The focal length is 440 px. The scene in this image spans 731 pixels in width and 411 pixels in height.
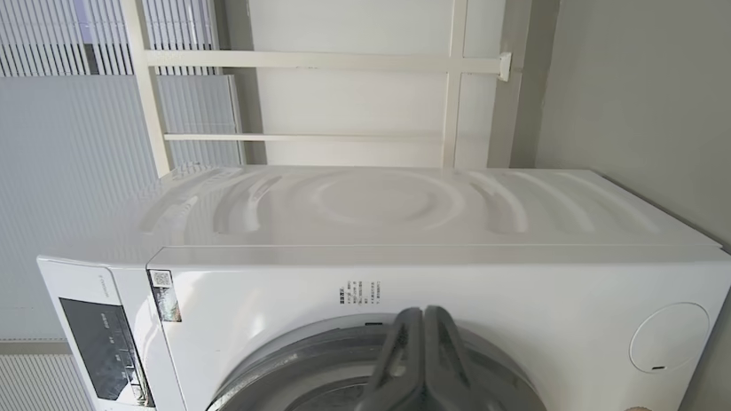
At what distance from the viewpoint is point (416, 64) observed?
1143 millimetres

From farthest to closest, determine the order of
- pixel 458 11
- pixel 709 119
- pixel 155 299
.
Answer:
pixel 458 11
pixel 709 119
pixel 155 299

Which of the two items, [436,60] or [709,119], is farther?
[436,60]

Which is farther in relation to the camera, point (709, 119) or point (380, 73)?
point (380, 73)

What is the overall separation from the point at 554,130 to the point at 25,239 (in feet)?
4.974

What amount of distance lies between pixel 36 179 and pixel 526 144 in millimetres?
1345

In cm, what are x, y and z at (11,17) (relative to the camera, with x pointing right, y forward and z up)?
(-85.7, 115.8, 45.6)

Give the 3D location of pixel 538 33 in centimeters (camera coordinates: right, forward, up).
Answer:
(40.7, 102.4, 40.3)

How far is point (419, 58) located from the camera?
113.7 cm

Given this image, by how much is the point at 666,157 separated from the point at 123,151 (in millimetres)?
1282

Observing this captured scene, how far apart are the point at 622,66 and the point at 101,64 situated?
120.8cm

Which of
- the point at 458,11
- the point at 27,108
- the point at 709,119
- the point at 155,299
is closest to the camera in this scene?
the point at 155,299

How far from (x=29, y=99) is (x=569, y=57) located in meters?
1.350

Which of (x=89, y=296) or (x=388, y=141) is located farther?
(x=388, y=141)

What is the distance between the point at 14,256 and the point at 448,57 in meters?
1.385

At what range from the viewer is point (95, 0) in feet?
3.760

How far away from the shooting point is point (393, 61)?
113.7 cm

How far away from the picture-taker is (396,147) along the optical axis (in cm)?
123.1

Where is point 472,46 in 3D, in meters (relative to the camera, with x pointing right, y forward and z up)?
(0.283, 1.169, 0.417)

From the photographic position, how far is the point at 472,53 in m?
1.175

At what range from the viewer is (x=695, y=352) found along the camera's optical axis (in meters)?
0.459

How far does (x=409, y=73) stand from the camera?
1.160 m

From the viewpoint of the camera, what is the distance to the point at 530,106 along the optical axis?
3.580ft
